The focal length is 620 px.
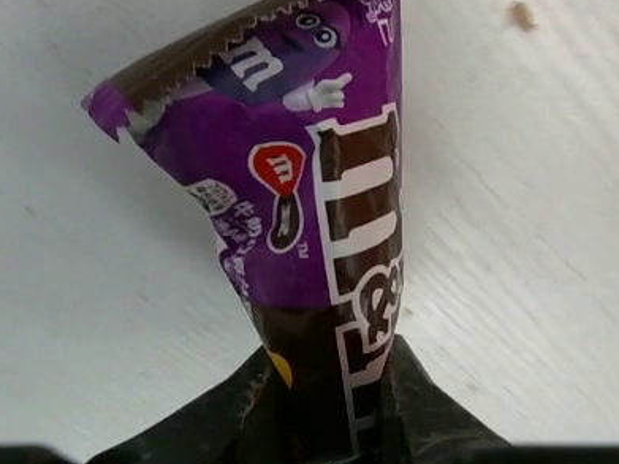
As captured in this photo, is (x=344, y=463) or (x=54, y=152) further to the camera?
(x=54, y=152)

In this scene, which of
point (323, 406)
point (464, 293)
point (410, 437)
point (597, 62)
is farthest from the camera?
point (464, 293)

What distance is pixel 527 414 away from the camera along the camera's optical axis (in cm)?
18.6

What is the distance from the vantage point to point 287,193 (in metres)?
0.102

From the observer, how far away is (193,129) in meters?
0.099

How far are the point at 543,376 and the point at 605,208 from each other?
0.183ft

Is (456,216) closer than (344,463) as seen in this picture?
No

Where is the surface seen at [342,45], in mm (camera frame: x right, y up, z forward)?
(5, 29, 99)

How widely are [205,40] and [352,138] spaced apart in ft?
0.088

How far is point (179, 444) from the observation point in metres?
0.080

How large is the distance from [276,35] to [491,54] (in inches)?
2.42

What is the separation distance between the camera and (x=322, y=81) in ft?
0.322

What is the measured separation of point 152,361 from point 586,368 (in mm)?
128

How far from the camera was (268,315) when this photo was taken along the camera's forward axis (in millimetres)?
112

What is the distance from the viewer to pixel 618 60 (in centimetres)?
13.8

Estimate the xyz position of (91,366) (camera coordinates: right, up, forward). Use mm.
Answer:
(-63, -39, 184)

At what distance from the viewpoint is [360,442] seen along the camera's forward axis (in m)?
0.120

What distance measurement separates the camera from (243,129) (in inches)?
3.86

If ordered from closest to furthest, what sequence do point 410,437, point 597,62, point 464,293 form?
1. point 410,437
2. point 597,62
3. point 464,293

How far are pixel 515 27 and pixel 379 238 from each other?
0.062 meters

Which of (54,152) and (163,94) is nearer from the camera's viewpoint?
(163,94)

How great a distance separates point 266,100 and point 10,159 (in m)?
0.087

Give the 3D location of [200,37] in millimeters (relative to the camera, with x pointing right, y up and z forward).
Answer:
(-17, 30, 99)
